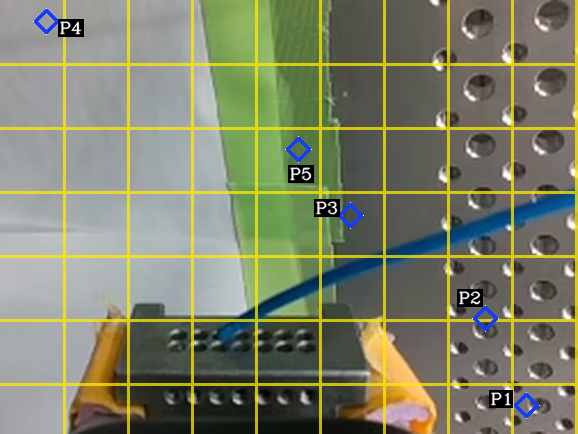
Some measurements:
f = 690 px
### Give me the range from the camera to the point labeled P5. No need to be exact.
25cm

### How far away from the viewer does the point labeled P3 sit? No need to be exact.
26cm

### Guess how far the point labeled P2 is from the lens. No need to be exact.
27cm

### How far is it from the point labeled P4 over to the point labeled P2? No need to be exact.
20cm

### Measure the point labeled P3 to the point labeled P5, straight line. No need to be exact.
3cm

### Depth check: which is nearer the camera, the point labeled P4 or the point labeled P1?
the point labeled P4

